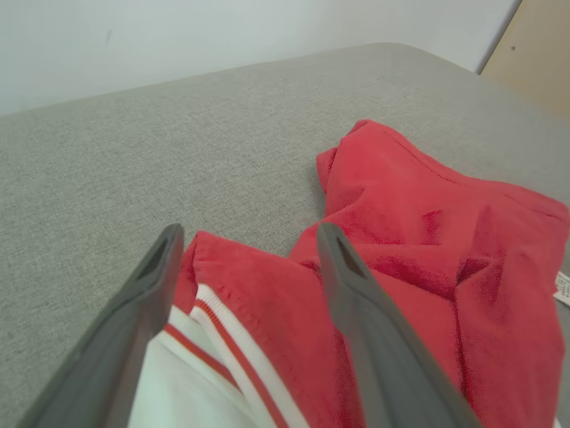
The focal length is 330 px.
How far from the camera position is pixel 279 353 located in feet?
0.428

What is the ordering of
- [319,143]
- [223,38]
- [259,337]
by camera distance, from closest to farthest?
[259,337]
[319,143]
[223,38]

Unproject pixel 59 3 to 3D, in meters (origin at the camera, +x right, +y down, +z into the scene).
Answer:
(-0.270, -0.254, 0.368)

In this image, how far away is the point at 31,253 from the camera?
0.544ft

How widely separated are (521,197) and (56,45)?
524mm

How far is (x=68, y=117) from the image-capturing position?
26.8 centimetres

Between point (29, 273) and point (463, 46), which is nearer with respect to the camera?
point (29, 273)

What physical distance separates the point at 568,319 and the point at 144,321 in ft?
0.879

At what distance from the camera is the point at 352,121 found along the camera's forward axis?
33.2 centimetres

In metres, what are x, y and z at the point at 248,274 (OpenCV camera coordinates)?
(-0.017, 0.028, 0.151)

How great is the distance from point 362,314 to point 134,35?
0.512 metres

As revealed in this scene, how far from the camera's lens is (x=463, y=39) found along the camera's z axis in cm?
102.6

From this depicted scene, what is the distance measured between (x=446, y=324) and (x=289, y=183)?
0.444ft

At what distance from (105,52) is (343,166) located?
40.0cm

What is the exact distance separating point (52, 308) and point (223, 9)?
0.514 metres

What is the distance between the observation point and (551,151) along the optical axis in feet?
1.235

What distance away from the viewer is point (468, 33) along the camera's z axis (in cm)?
102.3

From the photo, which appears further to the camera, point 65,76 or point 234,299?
point 65,76

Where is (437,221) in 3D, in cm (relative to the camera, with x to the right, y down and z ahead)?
(9.1, 0.5, 21.0)

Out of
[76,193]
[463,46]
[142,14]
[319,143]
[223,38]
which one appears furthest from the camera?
[463,46]

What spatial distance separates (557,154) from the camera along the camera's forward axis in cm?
37.5

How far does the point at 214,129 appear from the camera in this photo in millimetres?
283

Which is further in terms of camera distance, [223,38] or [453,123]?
[223,38]
